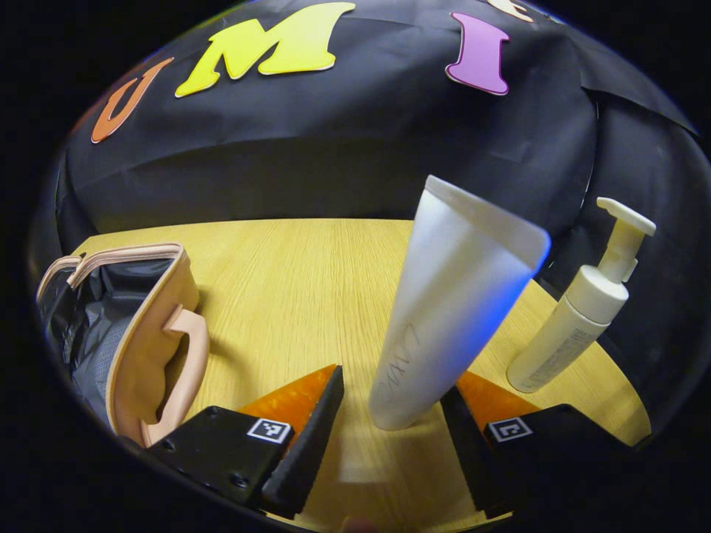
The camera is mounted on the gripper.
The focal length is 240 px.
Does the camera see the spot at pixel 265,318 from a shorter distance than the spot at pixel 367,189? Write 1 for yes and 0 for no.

1

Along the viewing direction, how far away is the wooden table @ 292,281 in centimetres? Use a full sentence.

From where the picture was taken, the wooden table @ 292,281 is about 25.4 centimeters away.

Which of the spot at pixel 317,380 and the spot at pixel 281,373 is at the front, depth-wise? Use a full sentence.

Out of the spot at pixel 317,380 and the spot at pixel 281,373, closest to the camera is the spot at pixel 317,380.

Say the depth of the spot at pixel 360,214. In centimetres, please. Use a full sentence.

The spot at pixel 360,214 has a depth from the camera of 44.3 centimeters.

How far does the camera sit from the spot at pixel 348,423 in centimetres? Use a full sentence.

The picture puts the spot at pixel 348,423 at a depth of 12.3 centimeters.

